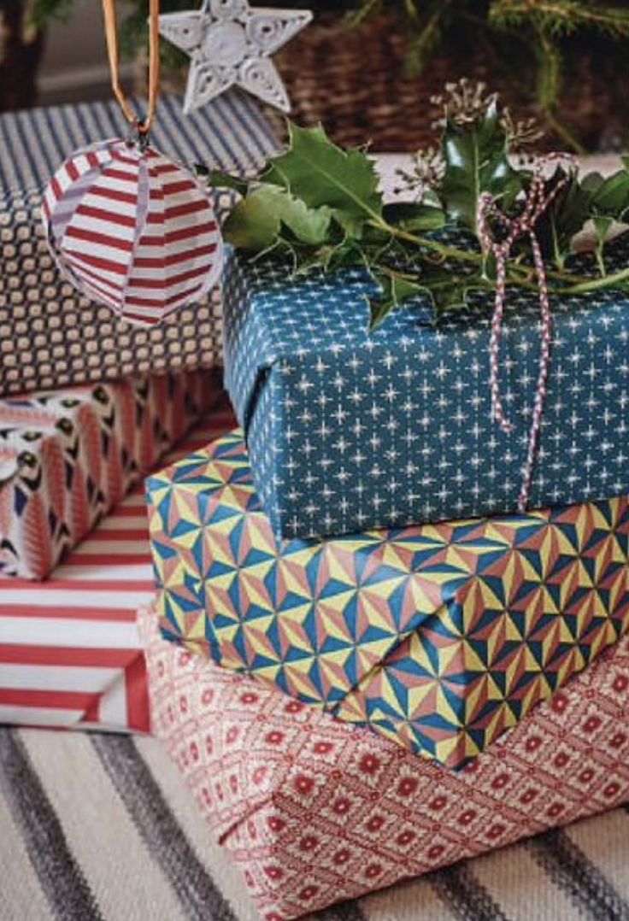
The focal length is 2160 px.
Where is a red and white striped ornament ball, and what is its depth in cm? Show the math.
Location: (132, 229)
Opposite edges: (64, 163), (199, 297)
Apparent size = sqrt((199 - 64)**2 + (297 - 163)**2) = 190 px
True size ~ 7.5 cm
Distance from the camera = focal length * true size / apparent size = 2160 * 7.5 / 190 = 85.3 cm
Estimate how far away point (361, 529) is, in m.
0.865
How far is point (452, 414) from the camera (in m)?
0.848
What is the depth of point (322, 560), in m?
0.862
